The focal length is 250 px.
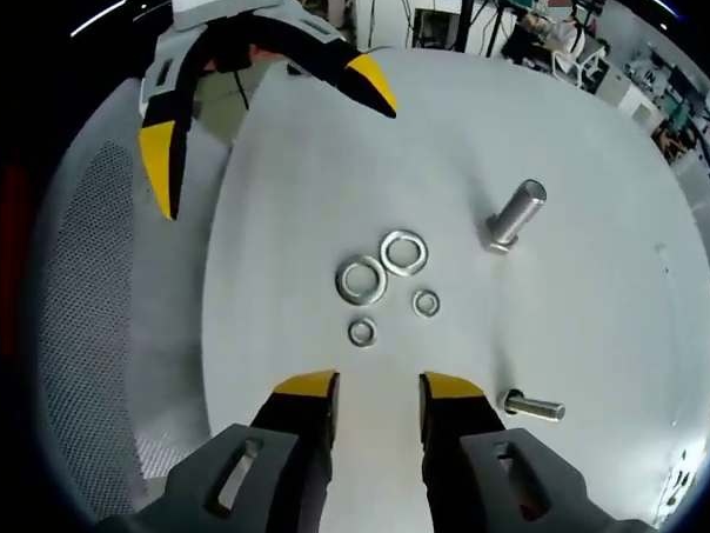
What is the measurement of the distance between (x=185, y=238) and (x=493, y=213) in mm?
271

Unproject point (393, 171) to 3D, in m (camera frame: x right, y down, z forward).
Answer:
(0.033, -0.083, 0.204)

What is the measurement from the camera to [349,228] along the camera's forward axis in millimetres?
187

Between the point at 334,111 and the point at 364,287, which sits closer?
the point at 364,287

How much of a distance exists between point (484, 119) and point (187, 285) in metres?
0.358

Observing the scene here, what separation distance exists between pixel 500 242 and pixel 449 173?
0.080m

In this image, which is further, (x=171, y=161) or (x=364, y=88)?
(x=364, y=88)

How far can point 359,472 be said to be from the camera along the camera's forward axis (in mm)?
124

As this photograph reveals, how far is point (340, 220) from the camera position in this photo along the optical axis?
0.190 meters

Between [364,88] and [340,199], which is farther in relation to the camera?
[340,199]

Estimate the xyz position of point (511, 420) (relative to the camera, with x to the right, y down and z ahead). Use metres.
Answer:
(0.109, 0.110, 0.125)

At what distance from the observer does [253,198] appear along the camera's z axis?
20.5cm

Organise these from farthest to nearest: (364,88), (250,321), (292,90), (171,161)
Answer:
(292,90), (250,321), (364,88), (171,161)

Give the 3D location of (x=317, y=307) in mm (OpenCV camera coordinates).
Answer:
(-25, 28, 167)

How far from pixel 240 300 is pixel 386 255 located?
11.4 cm

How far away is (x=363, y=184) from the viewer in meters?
0.201

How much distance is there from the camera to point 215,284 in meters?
0.180

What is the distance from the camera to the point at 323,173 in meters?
0.208

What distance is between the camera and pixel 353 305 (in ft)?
0.544

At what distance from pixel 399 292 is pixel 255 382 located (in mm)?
120

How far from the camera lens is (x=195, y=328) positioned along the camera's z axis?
0.174 meters

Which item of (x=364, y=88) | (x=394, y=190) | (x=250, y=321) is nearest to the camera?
(x=364, y=88)

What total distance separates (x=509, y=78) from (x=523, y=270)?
0.384 m
